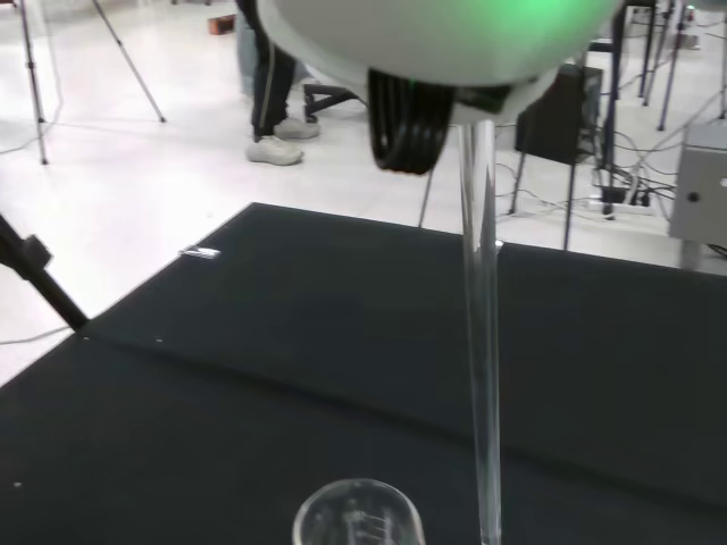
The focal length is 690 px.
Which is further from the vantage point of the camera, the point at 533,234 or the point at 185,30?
the point at 185,30

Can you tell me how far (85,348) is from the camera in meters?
0.682

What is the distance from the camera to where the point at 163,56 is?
4.777m

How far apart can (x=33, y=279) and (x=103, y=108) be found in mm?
3437

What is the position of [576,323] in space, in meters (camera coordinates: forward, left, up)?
(0.688, -0.207, -0.049)

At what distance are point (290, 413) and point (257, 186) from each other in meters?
2.377

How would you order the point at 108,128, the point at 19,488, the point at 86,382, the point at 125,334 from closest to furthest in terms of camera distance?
the point at 19,488, the point at 86,382, the point at 125,334, the point at 108,128

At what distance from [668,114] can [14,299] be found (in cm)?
305.5

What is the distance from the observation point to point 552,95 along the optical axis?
2.793 metres

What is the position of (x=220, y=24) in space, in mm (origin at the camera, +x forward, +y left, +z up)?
(5165, 1078, 1847)

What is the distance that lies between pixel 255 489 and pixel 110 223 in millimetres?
2304

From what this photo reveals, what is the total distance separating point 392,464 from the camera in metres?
0.537

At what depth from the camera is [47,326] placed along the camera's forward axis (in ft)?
6.741

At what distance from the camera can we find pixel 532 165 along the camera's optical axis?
117.60 inches

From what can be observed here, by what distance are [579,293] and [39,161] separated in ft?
9.944

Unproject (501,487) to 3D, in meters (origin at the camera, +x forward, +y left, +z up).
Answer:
(0.514, -0.099, -0.158)

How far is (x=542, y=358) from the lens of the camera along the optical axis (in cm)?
64.2

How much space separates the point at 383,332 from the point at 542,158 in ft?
8.167

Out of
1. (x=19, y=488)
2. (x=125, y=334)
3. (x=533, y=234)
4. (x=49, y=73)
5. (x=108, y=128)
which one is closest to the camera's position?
(x=19, y=488)

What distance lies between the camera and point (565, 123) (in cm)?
281.2

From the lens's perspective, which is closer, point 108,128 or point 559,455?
point 559,455

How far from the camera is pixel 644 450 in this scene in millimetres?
541

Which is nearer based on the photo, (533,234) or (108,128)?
(533,234)
